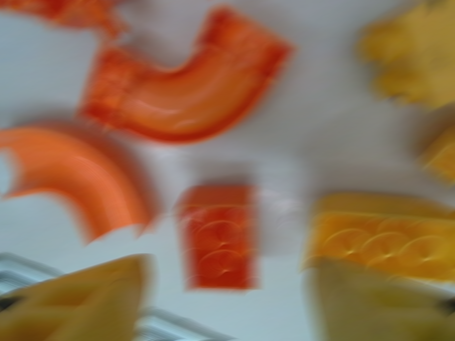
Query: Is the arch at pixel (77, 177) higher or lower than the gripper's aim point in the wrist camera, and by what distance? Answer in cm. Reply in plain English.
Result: 1 centimetre up relative to the gripper axis.
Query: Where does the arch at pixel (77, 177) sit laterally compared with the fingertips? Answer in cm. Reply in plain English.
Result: Roughly 7 centimetres to the left for the arch at pixel (77, 177).
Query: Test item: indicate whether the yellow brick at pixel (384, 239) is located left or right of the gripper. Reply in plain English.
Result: Pretty sure it's right.
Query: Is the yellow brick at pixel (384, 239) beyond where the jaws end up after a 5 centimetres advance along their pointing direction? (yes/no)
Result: No.
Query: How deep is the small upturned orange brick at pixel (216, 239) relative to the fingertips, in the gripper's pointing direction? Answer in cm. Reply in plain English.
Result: Something like 3 centimetres.
